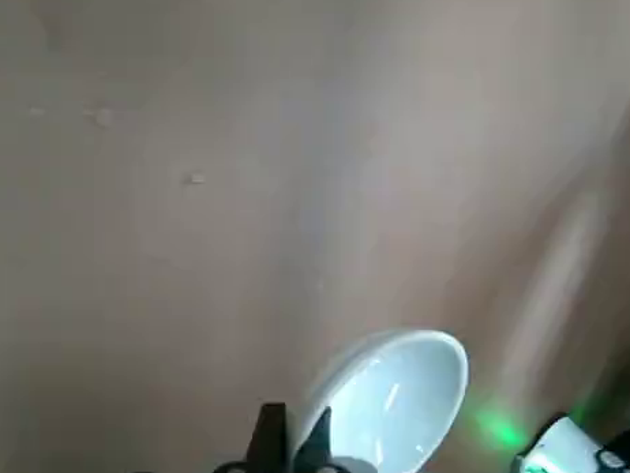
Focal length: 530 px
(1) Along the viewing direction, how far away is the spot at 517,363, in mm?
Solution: 791 mm
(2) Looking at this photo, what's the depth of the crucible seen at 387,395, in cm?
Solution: 16.6 cm
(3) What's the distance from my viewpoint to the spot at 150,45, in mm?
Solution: 312 mm
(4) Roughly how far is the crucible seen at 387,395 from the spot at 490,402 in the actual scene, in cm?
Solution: 70.1 cm
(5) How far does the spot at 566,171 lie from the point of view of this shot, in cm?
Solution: 65.5 cm
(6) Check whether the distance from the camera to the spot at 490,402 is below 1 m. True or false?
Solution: true
